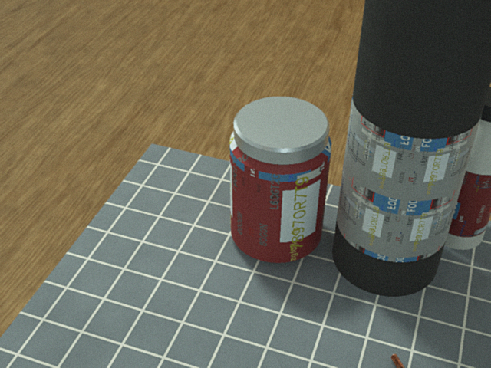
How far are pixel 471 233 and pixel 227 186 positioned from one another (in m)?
0.22

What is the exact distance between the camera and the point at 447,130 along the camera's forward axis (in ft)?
1.38

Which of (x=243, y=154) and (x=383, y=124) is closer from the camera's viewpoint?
(x=383, y=124)

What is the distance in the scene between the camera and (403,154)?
43.5 centimetres

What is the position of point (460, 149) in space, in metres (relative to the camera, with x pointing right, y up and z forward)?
(0.143, 0.023, 0.439)

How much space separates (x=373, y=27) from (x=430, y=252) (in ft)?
0.61

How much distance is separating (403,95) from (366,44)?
40mm

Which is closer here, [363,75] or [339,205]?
[363,75]

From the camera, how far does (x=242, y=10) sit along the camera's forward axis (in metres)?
2.40

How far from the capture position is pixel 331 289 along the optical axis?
53.0cm

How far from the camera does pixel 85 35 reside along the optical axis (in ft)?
7.37

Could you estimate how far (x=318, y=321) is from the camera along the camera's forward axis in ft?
1.66

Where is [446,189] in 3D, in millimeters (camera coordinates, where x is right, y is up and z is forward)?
(140, -4, 460)

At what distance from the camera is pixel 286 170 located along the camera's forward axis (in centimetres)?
48.3

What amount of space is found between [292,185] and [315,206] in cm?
3.9

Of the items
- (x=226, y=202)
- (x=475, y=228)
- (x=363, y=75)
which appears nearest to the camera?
(x=363, y=75)

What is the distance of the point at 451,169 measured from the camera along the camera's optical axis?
1.470ft

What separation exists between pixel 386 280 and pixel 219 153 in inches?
49.53

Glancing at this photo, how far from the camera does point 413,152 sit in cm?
43.2

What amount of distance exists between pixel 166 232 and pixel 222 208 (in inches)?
2.28

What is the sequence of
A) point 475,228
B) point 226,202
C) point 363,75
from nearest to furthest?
1. point 363,75
2. point 475,228
3. point 226,202

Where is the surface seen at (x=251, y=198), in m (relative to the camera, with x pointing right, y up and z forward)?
(0.004, -0.011, 0.508)
